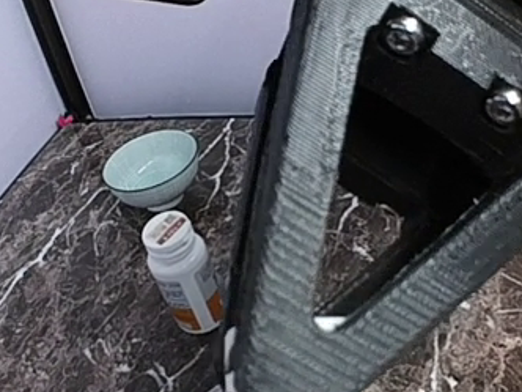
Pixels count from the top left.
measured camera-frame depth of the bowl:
605 mm
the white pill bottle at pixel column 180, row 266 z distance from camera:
411 mm
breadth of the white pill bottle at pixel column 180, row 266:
47 mm
